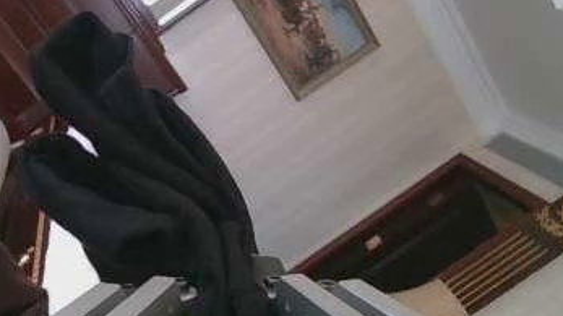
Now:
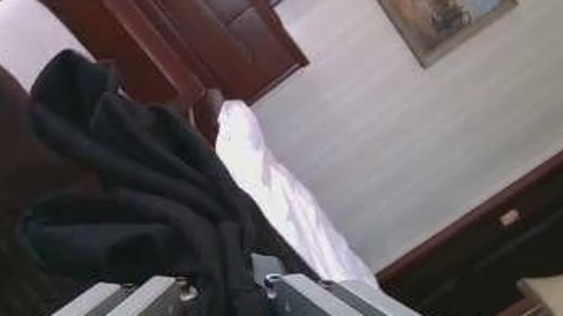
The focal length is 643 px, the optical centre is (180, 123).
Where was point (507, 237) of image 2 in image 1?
[369, 261]
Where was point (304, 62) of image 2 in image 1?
[183, 88]
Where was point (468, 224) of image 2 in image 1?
[335, 248]
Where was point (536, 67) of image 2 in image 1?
[396, 104]
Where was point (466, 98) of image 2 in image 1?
[335, 130]
